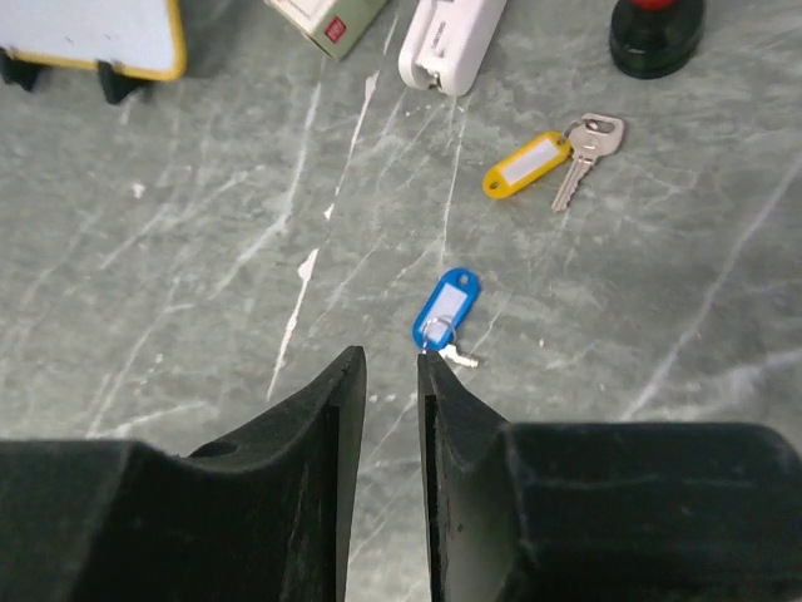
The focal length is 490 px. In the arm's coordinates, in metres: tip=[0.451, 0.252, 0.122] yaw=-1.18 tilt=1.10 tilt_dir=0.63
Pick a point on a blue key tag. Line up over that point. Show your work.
Blue key tag: pixel (449, 304)
Going straight down, the gripper lands at: (497, 363)
Offset right in the image ≈ -0.025 m
Offset up in the image ≈ 0.032 m
Image right, in the arm's axes = (cos(yaw), sin(yaw)) = (cos(-1.18), sin(-1.18)) = (0.381, -0.925)
Image up, in the arm's axes = (-sin(yaw), cos(yaw)) = (0.925, 0.381)
Move = offset right × image right + offset up × image up = -0.025 × (0.381, -0.925) + 0.032 × (0.925, 0.381) = (0.020, 0.035) m
Goal = tip + move = (0.451, 0.252) + (0.020, 0.035) = (0.471, 0.287) m
Distance to move = √(0.020² + 0.035²) = 0.040 m
Lined up before moving (within 0.02 m)? 0.040 ≥ 0.02, so no
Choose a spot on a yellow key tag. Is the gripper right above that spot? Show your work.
Yellow key tag: pixel (546, 151)
Going straight down, the gripper lands at: (497, 363)
Offset right in the image ≈ 0.030 m
Offset up in the image ≈ 0.108 m
Image right, in the arm's axes = (cos(yaw), sin(yaw)) = (cos(-1.18), sin(-1.18)) = (0.381, -0.925)
Image up, in the arm's axes = (-sin(yaw), cos(yaw)) = (0.925, 0.381)
Move = offset right × image right + offset up × image up = 0.030 × (0.381, -0.925) + 0.108 × (0.925, 0.381) = (0.111, 0.013) m
Goal = tip + move = (0.451, 0.252) + (0.111, 0.013) = (0.562, 0.265) m
Distance to move = √(0.111² + 0.013²) = 0.112 m
Lined up (within 0.02 m)? 0.112 ≥ 0.02, so no
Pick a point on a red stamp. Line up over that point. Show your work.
Red stamp: pixel (335, 30)
Going straight down, the gripper lands at: (497, 363)
Offset right in the image ≈ -0.087 m
Offset up in the image ≈ 0.200 m
Image right, in the arm's axes = (cos(yaw), sin(yaw)) = (cos(-1.18), sin(-1.18)) = (0.381, -0.925)
Image up, in the arm's axes = (-sin(yaw), cos(yaw)) = (0.925, 0.381)
Move = offset right × image right + offset up × image up = -0.087 × (0.381, -0.925) + 0.200 × (0.925, 0.381) = (0.152, 0.157) m
Goal = tip + move = (0.451, 0.252) + (0.152, 0.157) = (0.603, 0.409) m
Distance to move = √(0.152² + 0.157²) = 0.219 m
Lined up before moving (within 0.02 m)? 0.219 ≥ 0.02, so no
